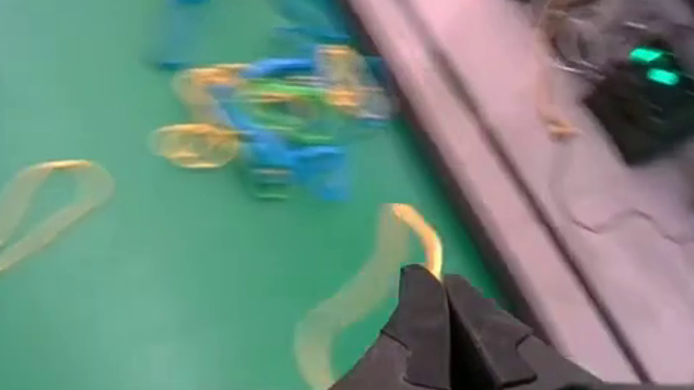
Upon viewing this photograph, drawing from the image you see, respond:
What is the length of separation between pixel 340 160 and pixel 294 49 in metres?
0.11

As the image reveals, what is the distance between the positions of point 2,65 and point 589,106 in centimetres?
271.3

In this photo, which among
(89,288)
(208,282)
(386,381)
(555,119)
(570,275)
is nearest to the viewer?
(386,381)

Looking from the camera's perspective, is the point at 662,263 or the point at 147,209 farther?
the point at 662,263

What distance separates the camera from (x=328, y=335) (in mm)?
299

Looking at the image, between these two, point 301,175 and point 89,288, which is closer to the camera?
point 89,288

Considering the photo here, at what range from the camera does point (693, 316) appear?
197.2 centimetres

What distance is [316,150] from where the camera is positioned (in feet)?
1.15

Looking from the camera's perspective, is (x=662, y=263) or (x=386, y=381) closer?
(x=386, y=381)

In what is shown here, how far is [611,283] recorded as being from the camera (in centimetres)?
182.2

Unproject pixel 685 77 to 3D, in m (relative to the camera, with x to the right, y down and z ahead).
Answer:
(1.626, -0.566, 2.166)

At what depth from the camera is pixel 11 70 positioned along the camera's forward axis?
0.30 m

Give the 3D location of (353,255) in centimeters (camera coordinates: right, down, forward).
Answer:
(0.5, 4.3, 33.7)

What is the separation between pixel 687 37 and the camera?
7.184ft

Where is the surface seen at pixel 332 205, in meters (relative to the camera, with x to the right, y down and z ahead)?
(-0.009, 0.008, 0.350)

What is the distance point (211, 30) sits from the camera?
1.244 ft

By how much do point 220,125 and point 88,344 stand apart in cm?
15.4

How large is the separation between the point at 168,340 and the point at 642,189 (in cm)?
260.6

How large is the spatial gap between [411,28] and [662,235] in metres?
1.55

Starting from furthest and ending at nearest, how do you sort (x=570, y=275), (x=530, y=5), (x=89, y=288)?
1. (x=530, y=5)
2. (x=570, y=275)
3. (x=89, y=288)

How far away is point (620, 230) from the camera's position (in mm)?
2044

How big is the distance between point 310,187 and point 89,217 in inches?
5.41

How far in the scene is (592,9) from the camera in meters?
2.83
